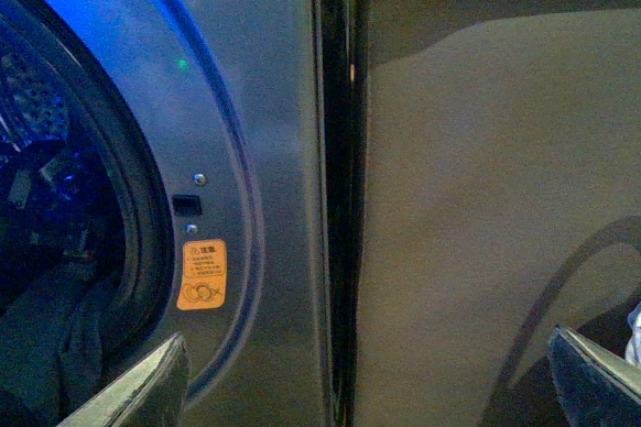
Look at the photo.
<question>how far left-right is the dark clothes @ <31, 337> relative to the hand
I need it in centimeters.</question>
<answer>24.8 cm left</answer>
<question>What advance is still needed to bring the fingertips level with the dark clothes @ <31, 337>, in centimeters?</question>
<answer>19.3 cm</answer>
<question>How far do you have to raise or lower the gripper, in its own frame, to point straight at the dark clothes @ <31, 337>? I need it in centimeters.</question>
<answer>17.7 cm down</answer>
